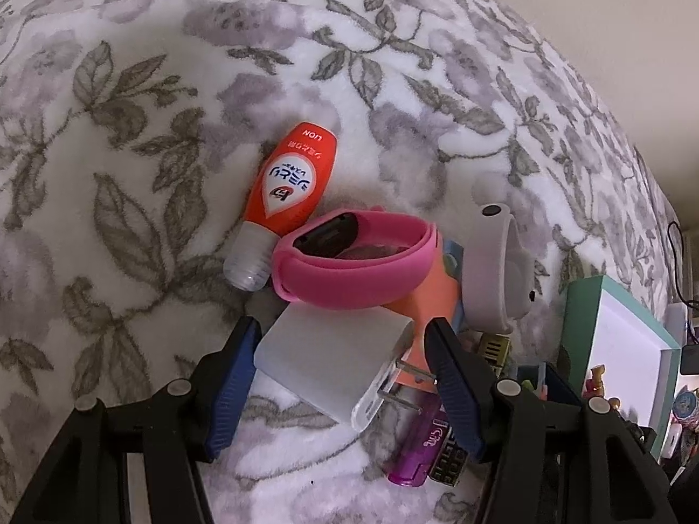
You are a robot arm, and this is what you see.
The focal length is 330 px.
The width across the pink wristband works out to 54 millimetres.
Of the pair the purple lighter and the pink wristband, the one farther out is the purple lighter.
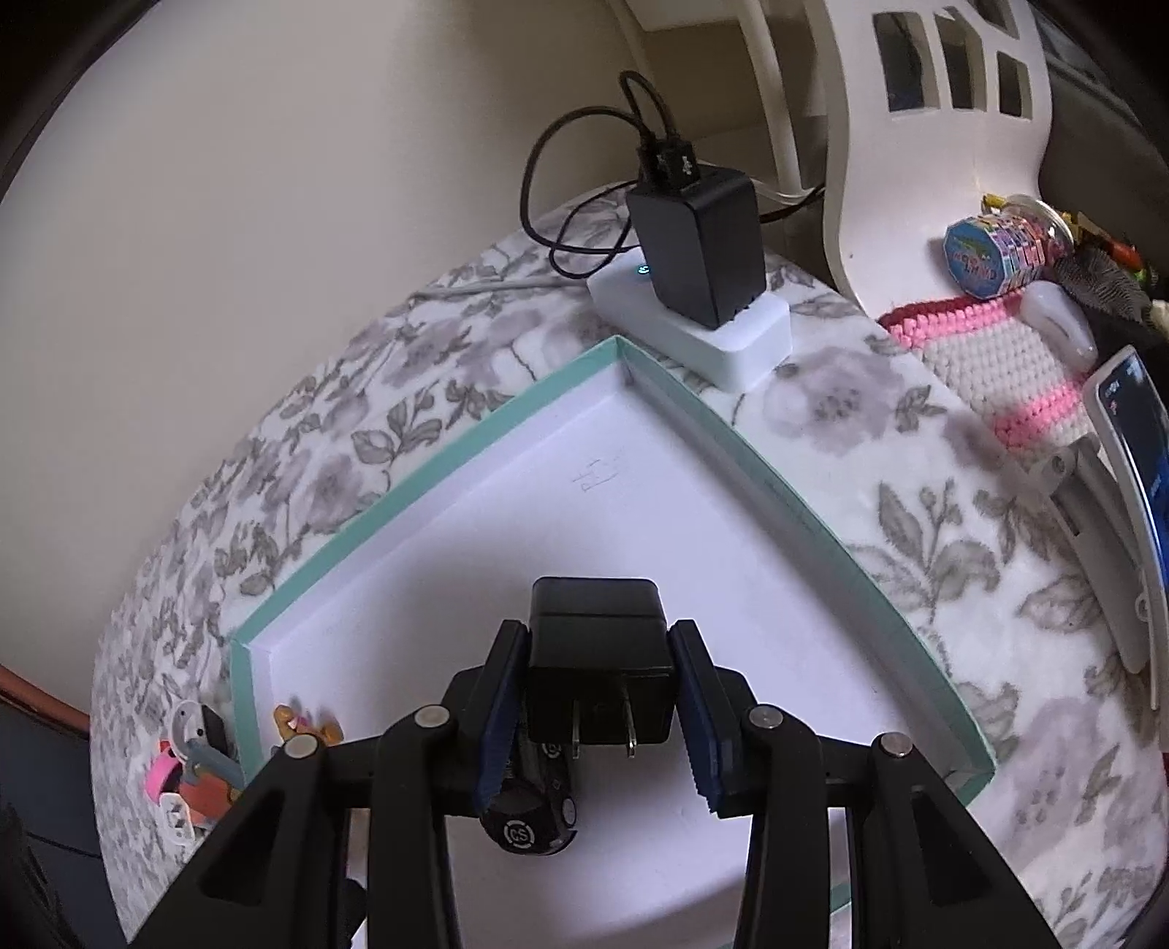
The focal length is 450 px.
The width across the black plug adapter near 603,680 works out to 33 millimetres.
